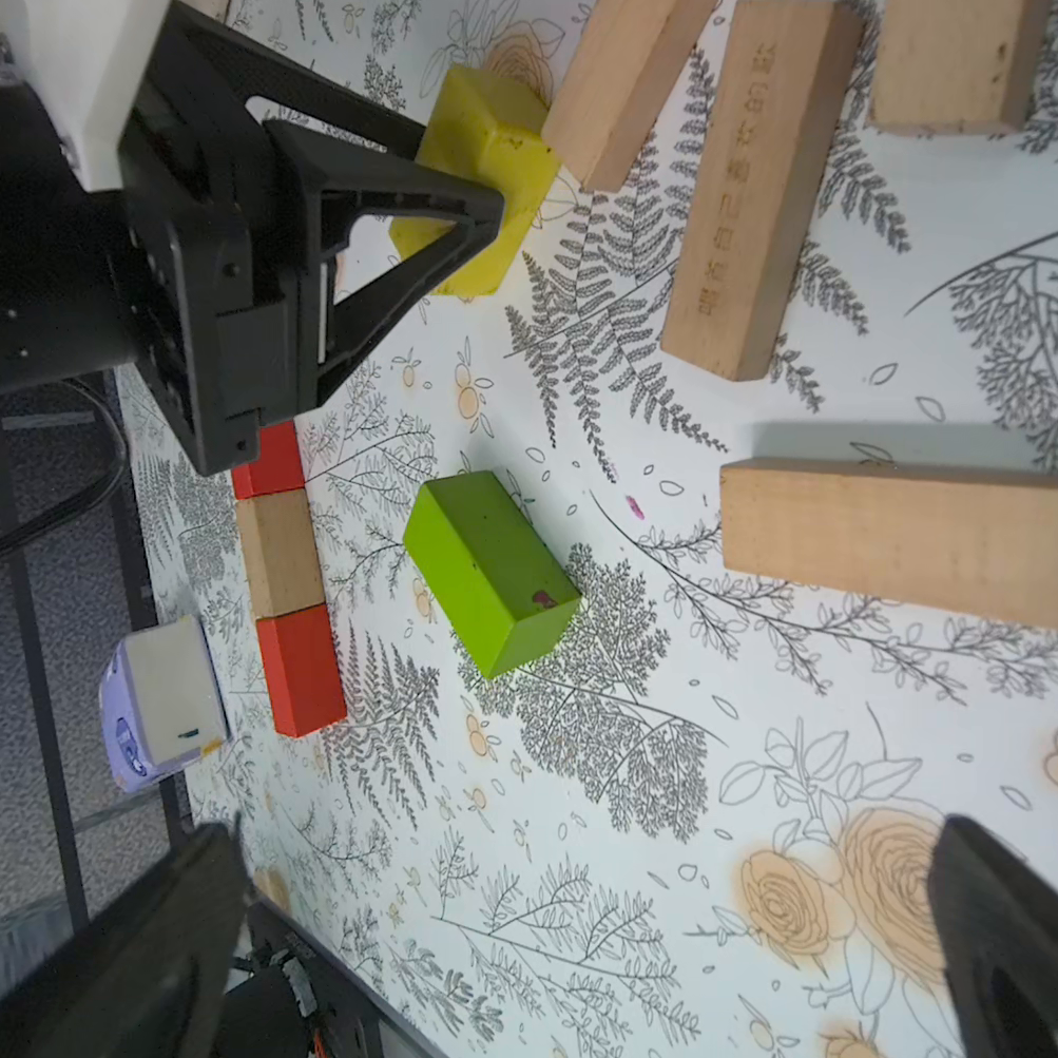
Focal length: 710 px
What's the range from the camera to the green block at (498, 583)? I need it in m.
About 0.229 metres.
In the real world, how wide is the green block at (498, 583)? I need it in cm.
About 4.0 centimetres.
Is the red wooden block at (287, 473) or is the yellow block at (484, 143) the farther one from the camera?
The red wooden block.
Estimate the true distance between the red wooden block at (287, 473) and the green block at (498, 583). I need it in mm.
About 209 millimetres.
